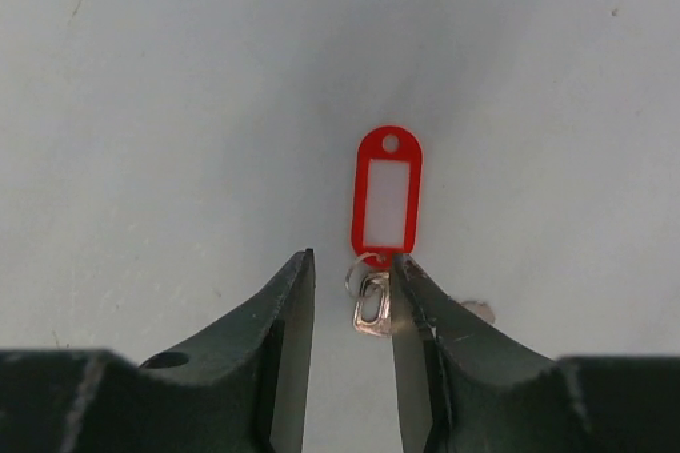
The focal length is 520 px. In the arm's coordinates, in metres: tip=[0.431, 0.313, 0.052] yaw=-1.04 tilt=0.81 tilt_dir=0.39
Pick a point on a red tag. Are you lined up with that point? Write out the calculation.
Red tag: at (386, 200)
Going straight down, the gripper lands at: (336, 239)
Offset right in the image: about 0.018 m
Offset up in the image: about 0.014 m
Image right, in the arm's axes = (cos(yaw), sin(yaw)) = (cos(-1.04), sin(-1.04)) = (0.506, -0.862)
Image up, in the arm's axes = (-sin(yaw), cos(yaw)) = (0.862, 0.506)
Move = offset right * image right + offset up * image up = 0.018 * (0.506, -0.862) + 0.014 * (0.862, 0.506) = (0.021, -0.008) m
New position = tip + move = (0.431, 0.313) + (0.021, -0.008) = (0.452, 0.305) m
Distance to move = sqrt(0.021^2 + (-0.008)^2) = 0.022 m
Lined up (within 0.02 m)? 0.022 >= 0.02, so no
